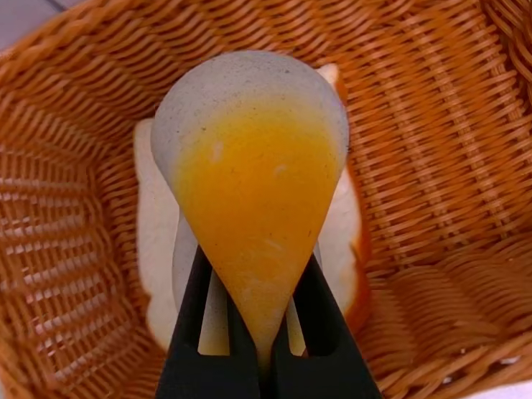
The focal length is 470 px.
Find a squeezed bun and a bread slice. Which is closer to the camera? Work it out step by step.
Squeezed bun: pixel (255, 177), depth: about 8.4 cm
Bread slice: pixel (154, 255), depth: about 21.5 cm
Depths: 8.4 < 21.5
Closer to the camera: squeezed bun
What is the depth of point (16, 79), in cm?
22.2
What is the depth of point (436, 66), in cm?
22.5
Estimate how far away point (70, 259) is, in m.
0.25
